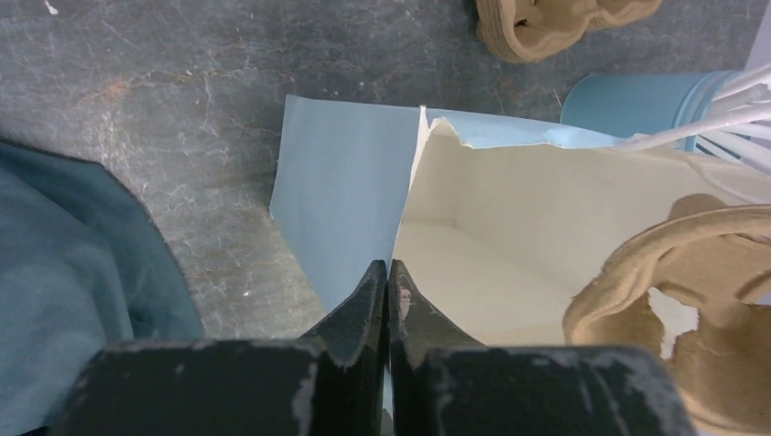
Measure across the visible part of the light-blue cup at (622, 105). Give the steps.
Real size ≈ 15.2 cm
Edge pixels: (562, 107), (710, 103)
Size in pixels = √((710 − 562)² + (107 − 103)²) = 148 px
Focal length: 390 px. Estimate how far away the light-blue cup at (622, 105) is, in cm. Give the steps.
Distance = focal length × real size ÷ size in pixels = 390 × 15.2 ÷ 148 = 40.1 cm
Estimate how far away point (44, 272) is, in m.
0.22
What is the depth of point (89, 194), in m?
0.28
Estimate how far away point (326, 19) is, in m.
0.34
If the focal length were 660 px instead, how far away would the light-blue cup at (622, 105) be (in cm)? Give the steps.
Distance = focal length × real size ÷ size in pixels = 660 × 15.2 ÷ 148 = 67.8 cm
